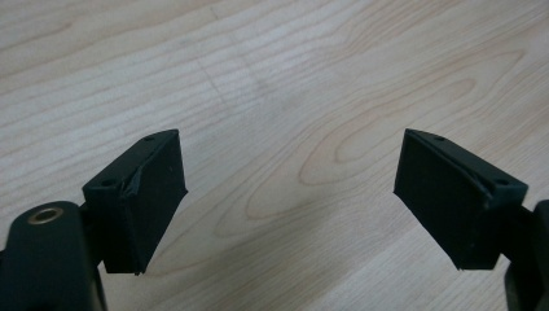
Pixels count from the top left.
What distance is the point at (462, 126) from the camera at?
(A) 15.9 cm
(B) 26.3 cm
Answer: (A) 15.9 cm
Please report the distance between the lens and the point at (104, 114).
(A) 13.3 cm
(B) 22.1 cm
Answer: (A) 13.3 cm
how far between the point at (104, 114) and the point at (339, 109)
(A) 6.3 cm
(B) 3.4 cm
(C) 11.8 cm
Answer: (C) 11.8 cm
What distance separates the point at (289, 69) from the point at (462, 126)?
(A) 5.0 cm
(B) 3.4 cm
(C) 7.2 cm
(D) 10.4 cm
Answer: (D) 10.4 cm
